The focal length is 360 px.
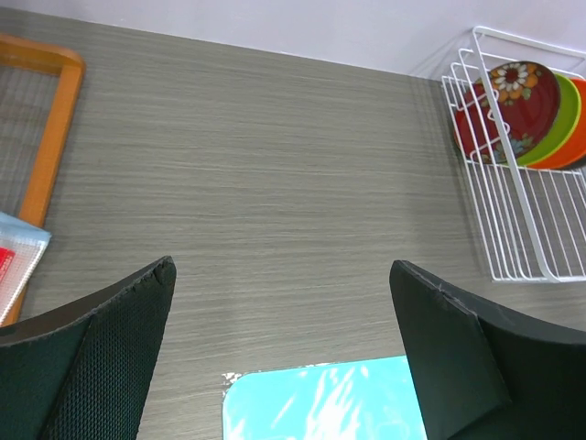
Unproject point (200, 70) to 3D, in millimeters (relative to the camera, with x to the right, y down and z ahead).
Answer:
(-131, -214, 504)

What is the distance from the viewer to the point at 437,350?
0.347 ft

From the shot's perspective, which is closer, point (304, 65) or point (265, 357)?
point (265, 357)

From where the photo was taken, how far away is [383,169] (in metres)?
0.545

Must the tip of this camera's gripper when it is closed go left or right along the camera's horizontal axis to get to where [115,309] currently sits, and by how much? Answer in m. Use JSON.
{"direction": "left", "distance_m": 0.045}

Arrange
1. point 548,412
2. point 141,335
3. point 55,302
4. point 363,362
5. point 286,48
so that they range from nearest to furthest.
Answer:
point 548,412, point 141,335, point 55,302, point 363,362, point 286,48

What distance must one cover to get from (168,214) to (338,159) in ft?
0.821

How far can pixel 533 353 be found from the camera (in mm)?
65

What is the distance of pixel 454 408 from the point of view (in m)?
0.095

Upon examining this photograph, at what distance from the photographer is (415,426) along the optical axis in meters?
0.425

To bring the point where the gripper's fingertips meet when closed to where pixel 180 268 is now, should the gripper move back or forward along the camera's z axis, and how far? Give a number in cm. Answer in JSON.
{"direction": "forward", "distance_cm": 25.8}

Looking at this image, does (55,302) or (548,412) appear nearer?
(548,412)

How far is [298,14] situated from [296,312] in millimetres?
404

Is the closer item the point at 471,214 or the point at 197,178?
the point at 197,178

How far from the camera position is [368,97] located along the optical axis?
0.585 meters

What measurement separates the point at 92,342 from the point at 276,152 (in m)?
0.431

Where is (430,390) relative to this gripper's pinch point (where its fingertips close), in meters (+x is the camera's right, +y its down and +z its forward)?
(0.046, 0.034, -0.039)

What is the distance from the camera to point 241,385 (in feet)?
1.262

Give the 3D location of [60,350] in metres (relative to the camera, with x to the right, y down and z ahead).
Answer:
(-0.048, 0.027, 0.074)

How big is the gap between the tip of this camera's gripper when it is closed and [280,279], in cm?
29.4

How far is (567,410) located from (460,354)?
3.1 centimetres

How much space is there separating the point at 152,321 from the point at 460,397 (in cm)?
9.8

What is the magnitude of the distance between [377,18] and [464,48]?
0.575 ft

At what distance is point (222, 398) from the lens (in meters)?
0.375

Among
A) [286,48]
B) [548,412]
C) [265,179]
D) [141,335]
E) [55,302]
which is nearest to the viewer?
[548,412]

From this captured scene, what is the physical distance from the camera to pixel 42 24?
45.4 cm

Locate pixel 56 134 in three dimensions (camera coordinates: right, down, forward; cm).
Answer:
(-26.2, -9.7, 39.3)
